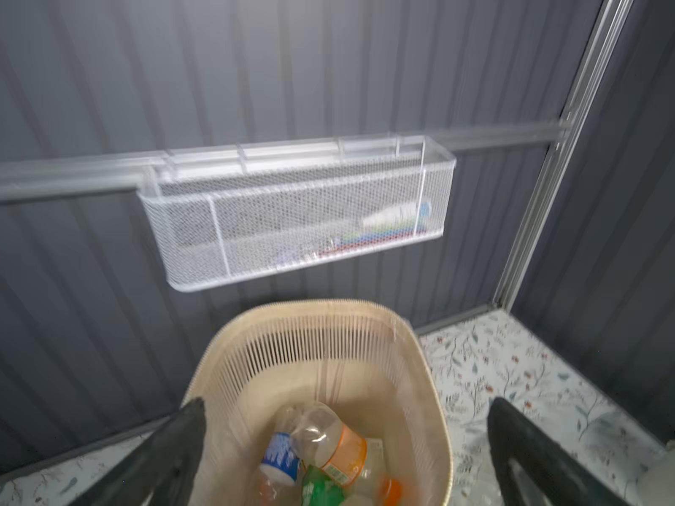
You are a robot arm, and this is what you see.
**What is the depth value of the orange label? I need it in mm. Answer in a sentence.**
From the lens, the orange label is about 384 mm away.

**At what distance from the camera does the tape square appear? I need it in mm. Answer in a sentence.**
There isn't a tape square in this view.

